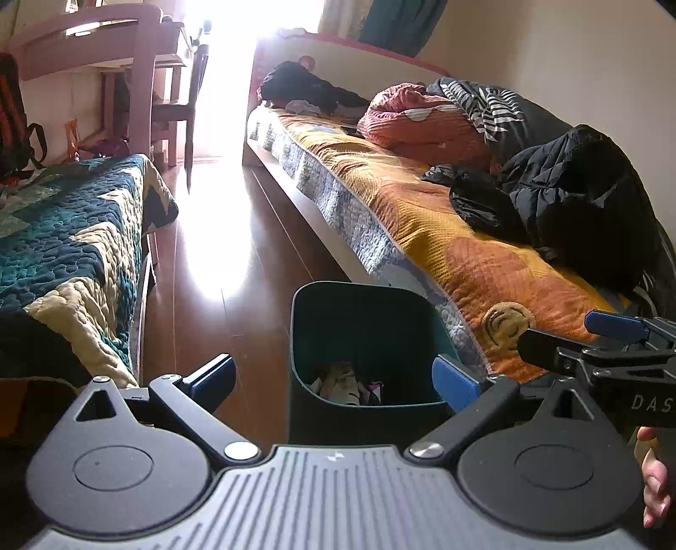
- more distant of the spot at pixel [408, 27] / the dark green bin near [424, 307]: The spot at pixel [408, 27]
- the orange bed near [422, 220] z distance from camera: 497 mm
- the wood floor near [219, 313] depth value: 773 mm
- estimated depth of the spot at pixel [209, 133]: 1623 mm
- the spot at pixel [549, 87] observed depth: 1266 mm
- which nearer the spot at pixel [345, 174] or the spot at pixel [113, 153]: The spot at pixel [345, 174]
